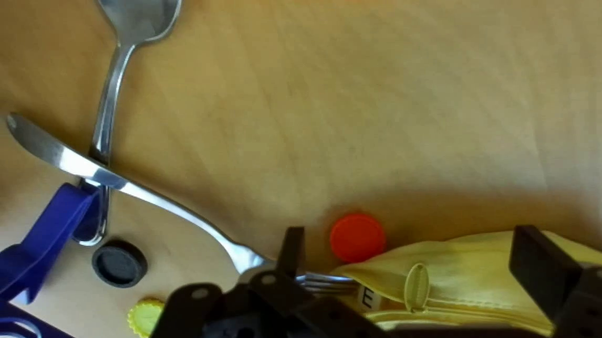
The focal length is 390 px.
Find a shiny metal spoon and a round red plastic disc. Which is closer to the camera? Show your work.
Shiny metal spoon: at (141, 19), depth ~ 18.0 cm
Round red plastic disc: at (358, 234), depth ~ 21.6 cm
Comparison: 18.0 < 21.6
Closer: shiny metal spoon
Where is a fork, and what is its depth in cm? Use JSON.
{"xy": [33, 138], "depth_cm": 21.1}
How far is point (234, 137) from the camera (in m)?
0.206
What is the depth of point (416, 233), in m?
0.221
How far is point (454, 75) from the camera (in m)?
0.185
